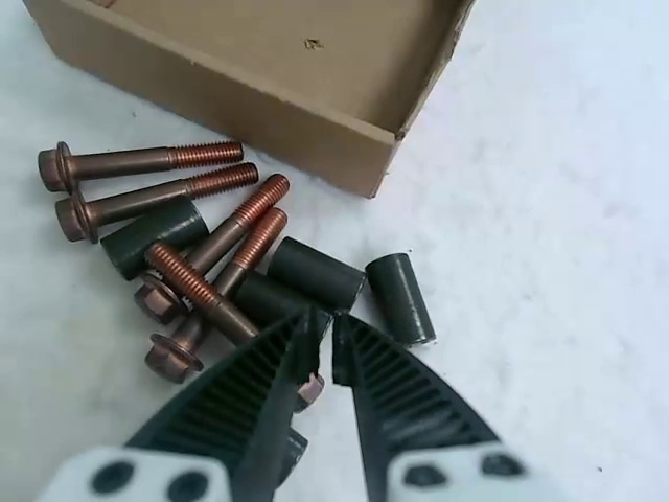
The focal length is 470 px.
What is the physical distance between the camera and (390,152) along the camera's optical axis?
17.0cm

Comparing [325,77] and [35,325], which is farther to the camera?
[325,77]

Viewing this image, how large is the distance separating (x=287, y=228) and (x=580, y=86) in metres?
0.179

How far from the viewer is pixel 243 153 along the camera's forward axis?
0.200 metres

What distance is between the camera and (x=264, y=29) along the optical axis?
228 mm

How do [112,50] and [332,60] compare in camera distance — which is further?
[332,60]

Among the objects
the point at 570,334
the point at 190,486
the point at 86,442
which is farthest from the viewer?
the point at 570,334

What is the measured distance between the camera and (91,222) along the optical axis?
0.561 feet

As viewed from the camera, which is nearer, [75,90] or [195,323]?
[195,323]

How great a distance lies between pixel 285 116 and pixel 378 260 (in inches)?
2.55

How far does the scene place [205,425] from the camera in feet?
0.279

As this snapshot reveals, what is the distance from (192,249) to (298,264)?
0.137 ft

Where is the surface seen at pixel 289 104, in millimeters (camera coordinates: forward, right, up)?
(168, -20, 52)

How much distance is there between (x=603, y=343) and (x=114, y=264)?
0.196 metres

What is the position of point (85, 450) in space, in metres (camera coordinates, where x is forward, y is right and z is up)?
(0.154, -0.085, -0.065)

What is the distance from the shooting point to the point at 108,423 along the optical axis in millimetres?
158

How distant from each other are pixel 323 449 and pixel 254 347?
0.075 metres

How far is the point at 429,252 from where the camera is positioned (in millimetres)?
204

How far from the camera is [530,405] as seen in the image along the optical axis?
184mm

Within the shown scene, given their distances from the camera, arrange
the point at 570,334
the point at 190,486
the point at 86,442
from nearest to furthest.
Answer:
1. the point at 190,486
2. the point at 86,442
3. the point at 570,334

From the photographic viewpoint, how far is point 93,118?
0.669 feet

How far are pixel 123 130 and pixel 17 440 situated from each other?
0.126m

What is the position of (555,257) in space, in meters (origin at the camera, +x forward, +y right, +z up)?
(0.213, 0.095, -0.003)
